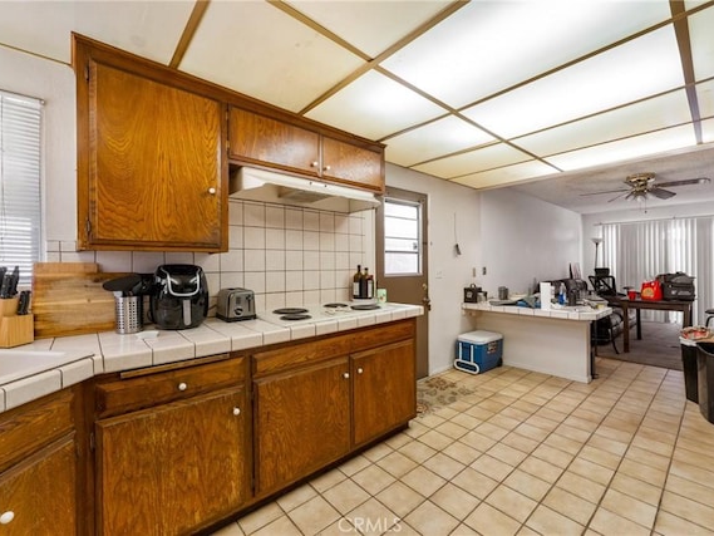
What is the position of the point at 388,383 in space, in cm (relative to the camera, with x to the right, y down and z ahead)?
(21, 79, 218)

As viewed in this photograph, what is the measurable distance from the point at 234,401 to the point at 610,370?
412 centimetres

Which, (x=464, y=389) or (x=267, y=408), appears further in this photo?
(x=464, y=389)

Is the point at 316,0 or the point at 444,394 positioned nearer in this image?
the point at 316,0

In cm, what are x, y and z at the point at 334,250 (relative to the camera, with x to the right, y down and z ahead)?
(-19, -15, 266)

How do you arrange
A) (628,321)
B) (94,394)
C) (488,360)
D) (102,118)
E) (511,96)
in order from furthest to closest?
(628,321), (488,360), (511,96), (102,118), (94,394)

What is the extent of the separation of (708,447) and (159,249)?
3.60 m

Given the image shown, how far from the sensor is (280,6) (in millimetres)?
1216

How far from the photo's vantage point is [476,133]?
2.41 m

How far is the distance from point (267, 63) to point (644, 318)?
844cm

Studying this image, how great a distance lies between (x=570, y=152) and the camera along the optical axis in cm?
287

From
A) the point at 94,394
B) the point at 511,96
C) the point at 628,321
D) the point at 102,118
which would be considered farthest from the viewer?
the point at 628,321

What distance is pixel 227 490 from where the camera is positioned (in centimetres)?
147

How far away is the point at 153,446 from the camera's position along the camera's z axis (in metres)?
1.28

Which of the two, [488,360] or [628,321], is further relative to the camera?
[628,321]

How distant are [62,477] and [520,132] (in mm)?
3124

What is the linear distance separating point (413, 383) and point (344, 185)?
1551mm

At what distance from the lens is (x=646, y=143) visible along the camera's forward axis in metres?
2.67

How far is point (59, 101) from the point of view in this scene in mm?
1569

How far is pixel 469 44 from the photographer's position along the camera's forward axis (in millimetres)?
1436

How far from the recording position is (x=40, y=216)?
1.54 m

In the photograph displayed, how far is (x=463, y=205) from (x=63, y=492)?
4.04 m

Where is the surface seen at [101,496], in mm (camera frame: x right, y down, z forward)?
(-960, 855, 1181)
